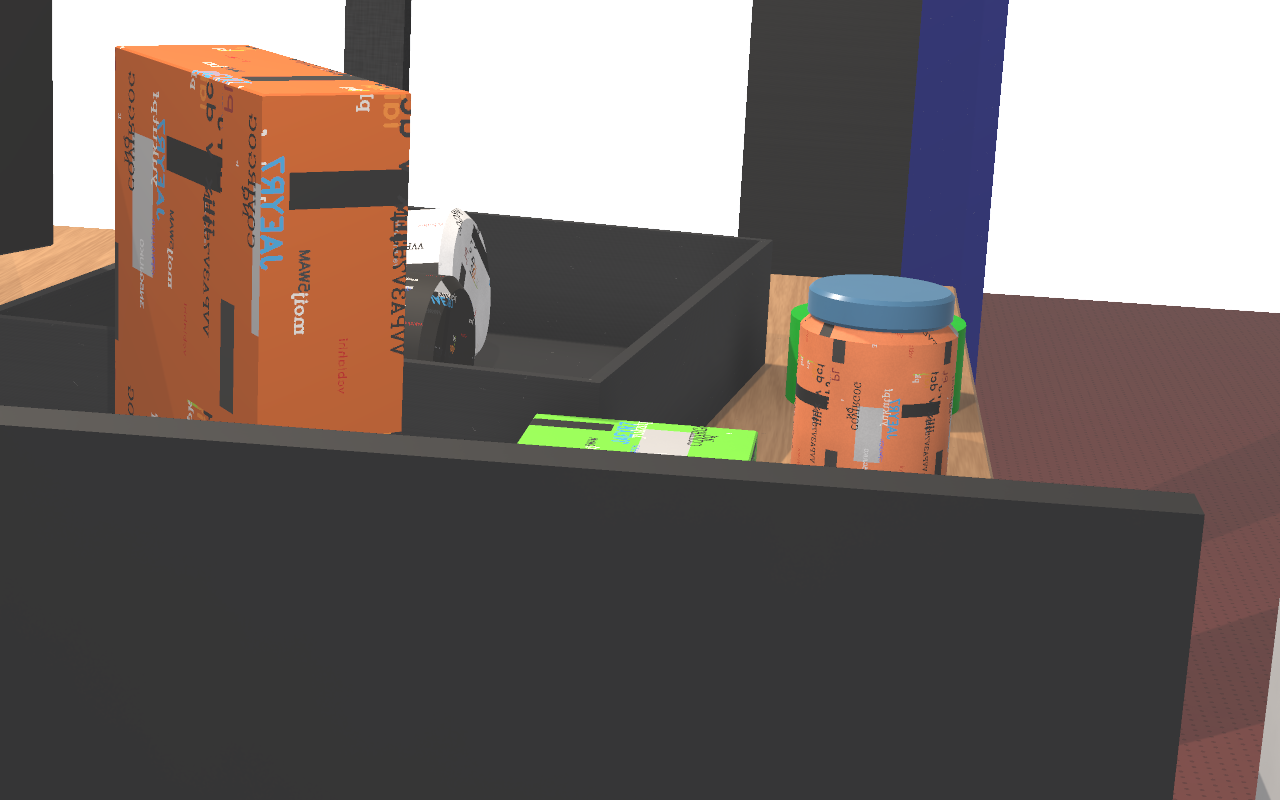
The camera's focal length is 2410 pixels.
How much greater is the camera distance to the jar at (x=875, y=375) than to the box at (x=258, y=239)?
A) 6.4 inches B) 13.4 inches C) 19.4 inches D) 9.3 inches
D
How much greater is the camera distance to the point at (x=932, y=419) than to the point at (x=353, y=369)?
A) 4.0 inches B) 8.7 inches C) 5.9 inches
B
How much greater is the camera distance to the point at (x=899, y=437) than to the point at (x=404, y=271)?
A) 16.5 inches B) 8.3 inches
B
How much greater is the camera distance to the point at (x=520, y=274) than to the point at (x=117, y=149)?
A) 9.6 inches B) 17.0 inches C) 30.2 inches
B
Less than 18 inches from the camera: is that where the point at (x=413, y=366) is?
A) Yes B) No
B
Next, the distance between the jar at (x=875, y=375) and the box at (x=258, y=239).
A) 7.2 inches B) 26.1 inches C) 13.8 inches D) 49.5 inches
C
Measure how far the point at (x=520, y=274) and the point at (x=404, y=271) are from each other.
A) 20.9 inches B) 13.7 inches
A
